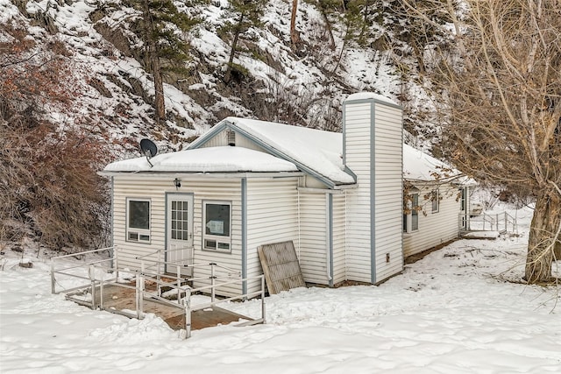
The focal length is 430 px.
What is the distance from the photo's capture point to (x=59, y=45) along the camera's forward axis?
1692 cm

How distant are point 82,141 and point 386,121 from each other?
10098mm

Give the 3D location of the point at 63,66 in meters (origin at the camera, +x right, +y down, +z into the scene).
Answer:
(-7.77, -4.33, 15.34)

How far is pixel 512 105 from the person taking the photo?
12281 millimetres

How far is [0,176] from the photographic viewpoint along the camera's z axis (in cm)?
1261

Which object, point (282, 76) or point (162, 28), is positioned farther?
point (282, 76)

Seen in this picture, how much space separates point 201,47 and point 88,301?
23.1 meters

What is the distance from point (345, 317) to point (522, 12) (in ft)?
28.3

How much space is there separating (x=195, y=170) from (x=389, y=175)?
240 inches

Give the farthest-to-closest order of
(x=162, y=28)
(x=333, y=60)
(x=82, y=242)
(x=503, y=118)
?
1. (x=333, y=60)
2. (x=162, y=28)
3. (x=82, y=242)
4. (x=503, y=118)

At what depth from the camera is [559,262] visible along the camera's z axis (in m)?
14.8

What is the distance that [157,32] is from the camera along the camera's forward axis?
74.3 ft

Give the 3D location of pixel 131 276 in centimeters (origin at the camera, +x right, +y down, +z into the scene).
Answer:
(-433, 261, 1249)

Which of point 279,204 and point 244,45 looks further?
point 244,45

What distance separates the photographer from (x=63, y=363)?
6.05 metres

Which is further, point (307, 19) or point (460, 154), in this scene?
point (307, 19)

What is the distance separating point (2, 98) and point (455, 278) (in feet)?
49.3

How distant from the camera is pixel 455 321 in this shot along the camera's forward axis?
28.1 ft

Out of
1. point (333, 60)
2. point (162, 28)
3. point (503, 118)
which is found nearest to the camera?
point (503, 118)

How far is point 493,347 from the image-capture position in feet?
23.0

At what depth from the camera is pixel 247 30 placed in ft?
103

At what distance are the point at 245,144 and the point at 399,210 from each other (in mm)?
5463

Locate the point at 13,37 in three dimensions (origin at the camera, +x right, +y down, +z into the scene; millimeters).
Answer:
(-8875, -4984, 14242)
